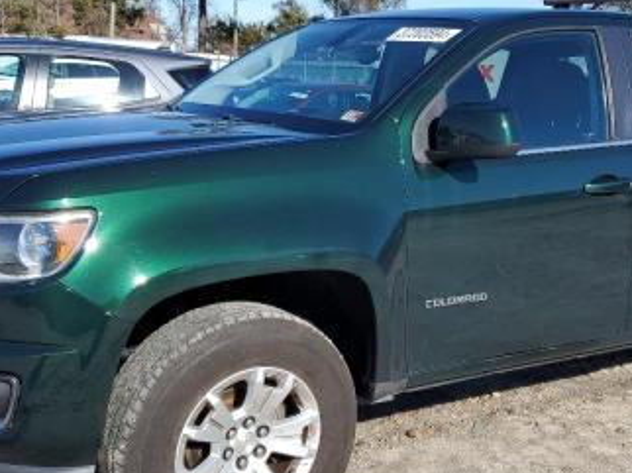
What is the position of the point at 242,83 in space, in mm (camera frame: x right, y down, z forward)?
(-310, -651, 4461)

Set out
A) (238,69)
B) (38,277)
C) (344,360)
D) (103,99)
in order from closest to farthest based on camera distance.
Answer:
1. (38,277)
2. (344,360)
3. (238,69)
4. (103,99)

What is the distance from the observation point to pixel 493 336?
12.3 feet

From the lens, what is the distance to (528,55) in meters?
3.97

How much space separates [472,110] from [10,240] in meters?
1.51

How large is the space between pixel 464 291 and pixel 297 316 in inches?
24.6

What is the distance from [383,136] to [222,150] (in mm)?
575

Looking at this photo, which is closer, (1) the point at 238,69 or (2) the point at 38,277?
(2) the point at 38,277

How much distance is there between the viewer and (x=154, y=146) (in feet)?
10.8

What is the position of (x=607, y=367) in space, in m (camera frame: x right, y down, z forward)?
(1.57, 0.71, 5.50)

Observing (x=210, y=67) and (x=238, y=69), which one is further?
(x=210, y=67)

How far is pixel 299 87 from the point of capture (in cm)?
411

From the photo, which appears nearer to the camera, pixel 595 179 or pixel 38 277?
pixel 38 277

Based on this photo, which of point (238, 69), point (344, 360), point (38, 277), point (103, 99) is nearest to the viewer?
point (38, 277)

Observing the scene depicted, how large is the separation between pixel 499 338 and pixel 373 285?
0.64 metres

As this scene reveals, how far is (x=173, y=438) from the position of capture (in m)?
3.05

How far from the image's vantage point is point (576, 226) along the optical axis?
3.88 meters

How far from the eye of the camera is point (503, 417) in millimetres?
4673

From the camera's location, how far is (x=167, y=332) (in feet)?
10.1

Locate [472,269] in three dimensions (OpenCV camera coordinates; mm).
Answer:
(549, 117, 3616)

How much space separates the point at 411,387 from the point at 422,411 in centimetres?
116

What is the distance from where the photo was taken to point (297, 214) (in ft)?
10.6

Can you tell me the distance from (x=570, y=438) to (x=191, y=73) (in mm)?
4546
